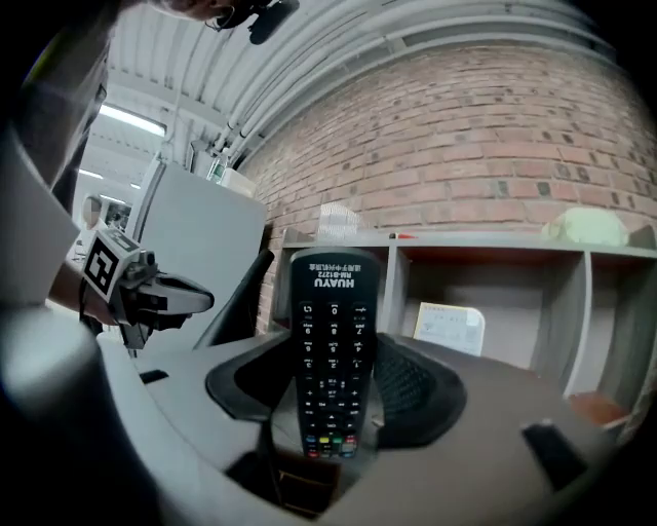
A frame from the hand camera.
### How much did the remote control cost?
Can't tell from the photo.

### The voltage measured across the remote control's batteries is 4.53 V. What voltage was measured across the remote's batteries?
The measured voltage was 4.53 V.

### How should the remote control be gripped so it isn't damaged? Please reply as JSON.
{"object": "remote control", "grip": "hold it gently by its sides", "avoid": "pressing the buttons or squeezing hard"}

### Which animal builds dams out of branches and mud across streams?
Beavers build dams out of branches and mud.

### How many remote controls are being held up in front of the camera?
There is one remote control.

### Range to the black remote control located at (331, 359)?
84 millimeters

